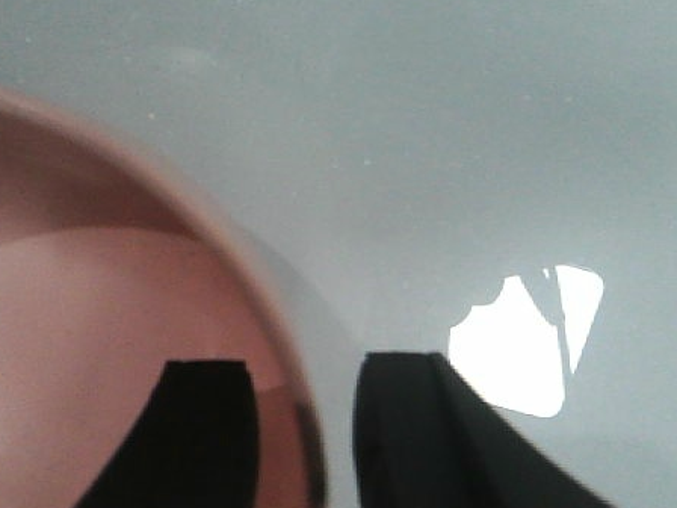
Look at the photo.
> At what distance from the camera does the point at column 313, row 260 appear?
~16.9 cm
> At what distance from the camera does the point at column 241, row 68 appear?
~15.6 cm
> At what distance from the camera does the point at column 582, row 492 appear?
~8.0 cm
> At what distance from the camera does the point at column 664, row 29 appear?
~15.3 cm
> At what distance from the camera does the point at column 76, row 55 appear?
~15.9 cm
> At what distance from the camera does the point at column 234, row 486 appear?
~8.5 cm
